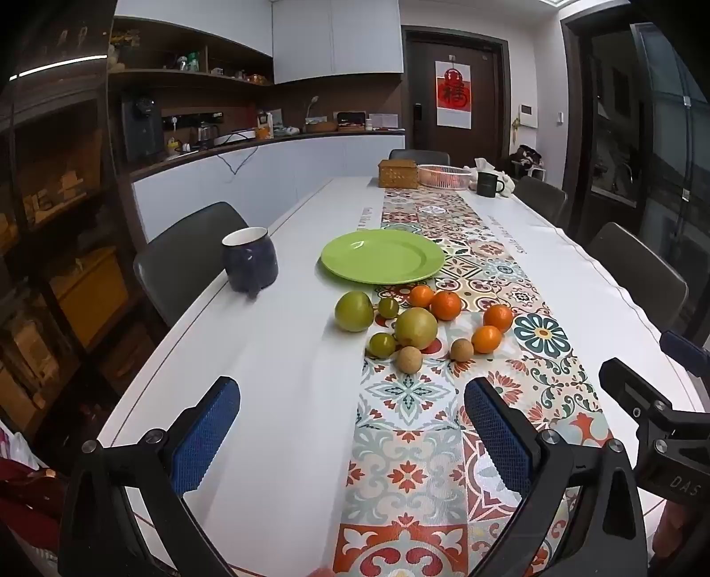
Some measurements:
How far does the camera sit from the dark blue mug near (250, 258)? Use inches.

14.9 in.

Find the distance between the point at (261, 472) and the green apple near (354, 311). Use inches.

7.8 in.

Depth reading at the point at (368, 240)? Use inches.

21.5 in.

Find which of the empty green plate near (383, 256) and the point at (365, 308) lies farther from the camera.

The empty green plate near (383, 256).

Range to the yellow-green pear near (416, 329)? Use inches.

11.1 in.

